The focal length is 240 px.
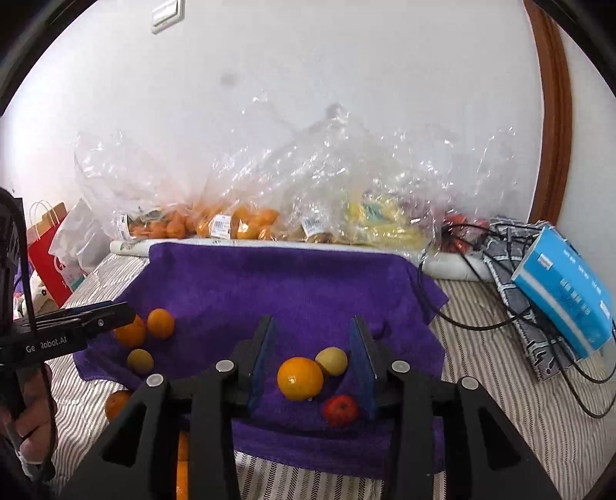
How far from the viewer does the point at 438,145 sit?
13.26 inches

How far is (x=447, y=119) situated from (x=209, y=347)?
0.483 m

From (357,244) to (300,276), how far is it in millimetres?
79

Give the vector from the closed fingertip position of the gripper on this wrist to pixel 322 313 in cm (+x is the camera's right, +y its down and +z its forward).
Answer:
(0.8, 1.7, 10.8)

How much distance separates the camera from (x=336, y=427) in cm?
13.7

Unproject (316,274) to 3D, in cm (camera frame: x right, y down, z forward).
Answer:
(0.4, 1.5, 27.5)

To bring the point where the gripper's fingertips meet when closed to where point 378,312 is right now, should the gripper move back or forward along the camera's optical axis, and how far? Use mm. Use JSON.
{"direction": "forward", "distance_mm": 96}

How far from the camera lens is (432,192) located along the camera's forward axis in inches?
10.12

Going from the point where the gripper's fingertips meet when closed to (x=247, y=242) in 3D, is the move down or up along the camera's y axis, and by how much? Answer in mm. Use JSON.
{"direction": "up", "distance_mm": 61}

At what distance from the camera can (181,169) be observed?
391 mm

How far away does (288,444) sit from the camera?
4.28 inches

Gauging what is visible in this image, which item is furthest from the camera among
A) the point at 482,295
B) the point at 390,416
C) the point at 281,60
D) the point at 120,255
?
the point at 120,255

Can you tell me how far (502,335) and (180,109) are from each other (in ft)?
2.060

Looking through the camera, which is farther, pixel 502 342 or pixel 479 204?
pixel 479 204

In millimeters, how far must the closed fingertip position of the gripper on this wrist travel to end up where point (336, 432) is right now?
86

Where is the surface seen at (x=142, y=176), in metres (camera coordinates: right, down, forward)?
(-0.322, -0.160, 0.341)

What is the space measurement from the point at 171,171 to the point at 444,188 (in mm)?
470

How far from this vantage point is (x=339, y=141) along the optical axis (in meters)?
0.327

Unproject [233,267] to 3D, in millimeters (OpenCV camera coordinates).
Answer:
(-101, 8, 292)

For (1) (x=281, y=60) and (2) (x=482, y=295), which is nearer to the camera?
(2) (x=482, y=295)

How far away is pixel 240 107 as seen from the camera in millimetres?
345

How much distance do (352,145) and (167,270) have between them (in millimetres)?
321

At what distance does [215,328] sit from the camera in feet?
0.742

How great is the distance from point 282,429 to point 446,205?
295mm

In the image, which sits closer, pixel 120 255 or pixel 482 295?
pixel 482 295

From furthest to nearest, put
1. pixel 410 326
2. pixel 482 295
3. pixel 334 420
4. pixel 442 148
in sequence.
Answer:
1. pixel 442 148
2. pixel 482 295
3. pixel 410 326
4. pixel 334 420

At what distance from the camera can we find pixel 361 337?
0.092 metres
